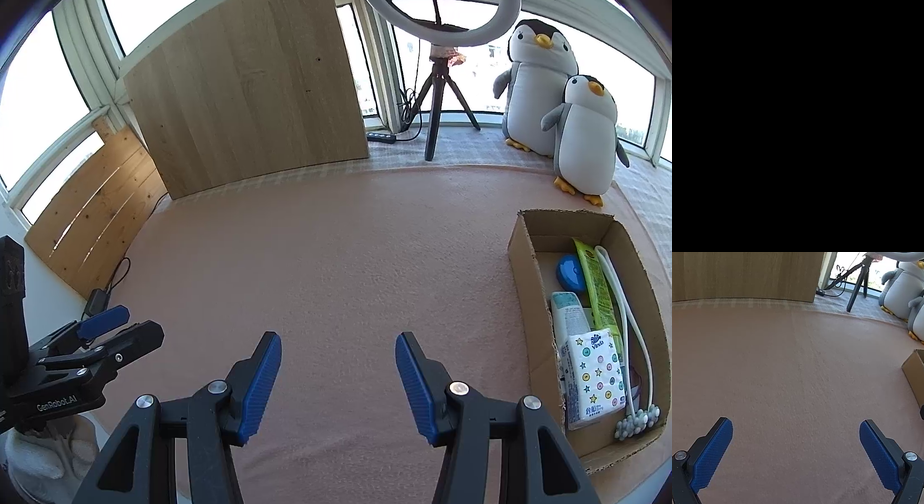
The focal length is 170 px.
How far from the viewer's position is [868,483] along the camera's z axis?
0.698 feet

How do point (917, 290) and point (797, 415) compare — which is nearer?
point (797, 415)

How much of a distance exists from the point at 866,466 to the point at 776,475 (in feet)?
0.449

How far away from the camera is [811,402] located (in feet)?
0.918

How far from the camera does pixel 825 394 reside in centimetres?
29.4

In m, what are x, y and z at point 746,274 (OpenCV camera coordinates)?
(-0.133, -0.268, 0.375)

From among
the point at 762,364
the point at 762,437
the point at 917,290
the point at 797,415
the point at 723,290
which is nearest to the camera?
the point at 762,437

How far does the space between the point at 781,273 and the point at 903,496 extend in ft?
1.575

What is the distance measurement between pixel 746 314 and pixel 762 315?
1.60 inches

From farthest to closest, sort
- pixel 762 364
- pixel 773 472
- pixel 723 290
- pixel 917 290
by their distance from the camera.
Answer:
pixel 917 290 → pixel 723 290 → pixel 762 364 → pixel 773 472

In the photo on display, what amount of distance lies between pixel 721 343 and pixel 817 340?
8.01 inches

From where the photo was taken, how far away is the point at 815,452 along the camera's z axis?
0.761 ft

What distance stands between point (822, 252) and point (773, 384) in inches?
14.36

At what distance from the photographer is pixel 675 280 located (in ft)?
1.073

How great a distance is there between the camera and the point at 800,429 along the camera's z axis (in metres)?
0.249

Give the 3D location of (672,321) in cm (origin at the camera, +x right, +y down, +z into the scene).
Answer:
(-30.9, -13.7, 32.5)

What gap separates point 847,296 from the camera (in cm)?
55.5

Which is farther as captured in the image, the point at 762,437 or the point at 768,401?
the point at 768,401

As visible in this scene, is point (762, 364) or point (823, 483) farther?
point (762, 364)

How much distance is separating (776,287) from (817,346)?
21.0cm

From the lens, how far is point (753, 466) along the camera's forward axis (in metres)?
0.204

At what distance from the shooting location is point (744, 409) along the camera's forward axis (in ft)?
0.816

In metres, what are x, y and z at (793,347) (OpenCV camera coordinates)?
(-0.010, -0.060, 0.343)
